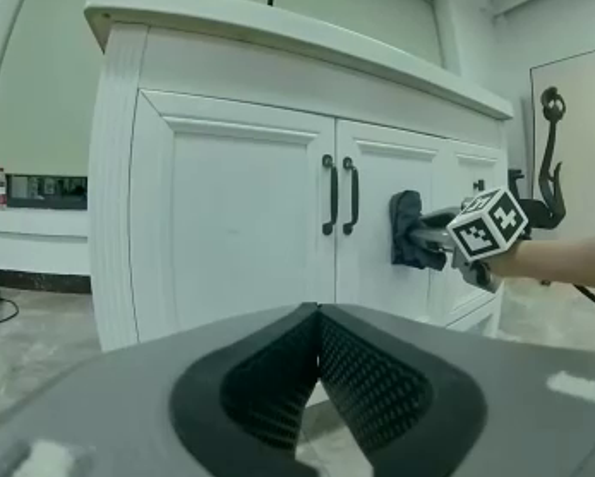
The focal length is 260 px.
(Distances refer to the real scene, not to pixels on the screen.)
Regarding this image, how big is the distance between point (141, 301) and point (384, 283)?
0.383 m

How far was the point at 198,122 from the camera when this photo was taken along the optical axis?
11.29 inches

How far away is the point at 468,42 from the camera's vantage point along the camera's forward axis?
1716mm

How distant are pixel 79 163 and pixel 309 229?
1.433 m

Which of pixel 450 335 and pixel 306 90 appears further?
pixel 306 90

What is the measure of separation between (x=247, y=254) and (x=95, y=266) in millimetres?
188

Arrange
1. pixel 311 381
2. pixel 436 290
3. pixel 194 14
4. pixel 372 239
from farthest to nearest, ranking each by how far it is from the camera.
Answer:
1. pixel 436 290
2. pixel 372 239
3. pixel 194 14
4. pixel 311 381

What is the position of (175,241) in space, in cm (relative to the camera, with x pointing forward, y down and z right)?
(30.6, 0.7, -14.8)

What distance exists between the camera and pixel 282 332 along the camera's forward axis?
3.76 inches

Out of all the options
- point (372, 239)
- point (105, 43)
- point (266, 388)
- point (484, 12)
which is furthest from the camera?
point (484, 12)

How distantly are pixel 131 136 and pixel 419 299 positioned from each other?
56.6cm

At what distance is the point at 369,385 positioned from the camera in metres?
0.084

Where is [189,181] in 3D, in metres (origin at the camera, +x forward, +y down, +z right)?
(0.301, -0.067, -0.134)

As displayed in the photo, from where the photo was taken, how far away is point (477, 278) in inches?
14.26

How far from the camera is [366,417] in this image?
3.37 inches

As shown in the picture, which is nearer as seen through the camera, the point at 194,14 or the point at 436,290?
the point at 194,14

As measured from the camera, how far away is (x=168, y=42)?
0.248 m

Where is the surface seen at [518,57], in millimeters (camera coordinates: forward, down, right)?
(1785, -1826, 2419)

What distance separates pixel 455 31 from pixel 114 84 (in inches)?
108.56

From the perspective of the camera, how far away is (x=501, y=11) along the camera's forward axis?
1.690m

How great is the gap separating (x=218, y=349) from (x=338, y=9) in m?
2.186

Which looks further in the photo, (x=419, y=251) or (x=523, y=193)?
(x=523, y=193)

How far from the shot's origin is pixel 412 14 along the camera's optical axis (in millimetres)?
1657
